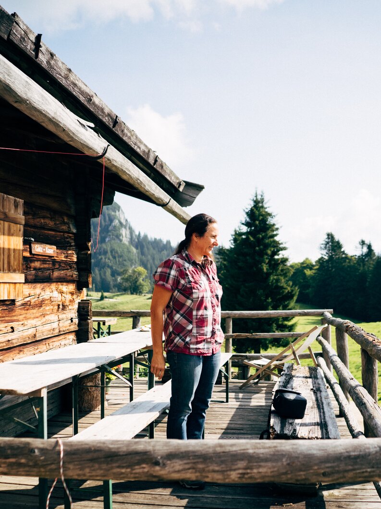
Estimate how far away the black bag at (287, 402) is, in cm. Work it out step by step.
Opposite edges: (272, 404), (306, 404)
Real size ≈ 29.0 cm
Size in pixels = 306 − 272 = 34 px
Focal length ≈ 400 px
Distance = focal length × real size ÷ size in pixels = 400 × 29.0 ÷ 34 = 341.2 cm
